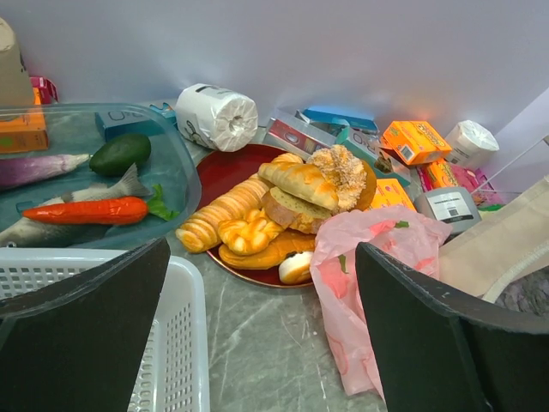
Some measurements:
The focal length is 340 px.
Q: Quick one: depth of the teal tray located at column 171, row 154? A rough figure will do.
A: 54 centimetres
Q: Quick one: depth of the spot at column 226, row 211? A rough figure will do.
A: 51 centimetres
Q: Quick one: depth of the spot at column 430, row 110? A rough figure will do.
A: 84 centimetres
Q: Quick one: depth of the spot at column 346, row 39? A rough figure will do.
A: 64 centimetres
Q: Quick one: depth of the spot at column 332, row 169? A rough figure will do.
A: 57 centimetres
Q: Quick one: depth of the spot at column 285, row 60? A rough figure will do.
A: 65 centimetres
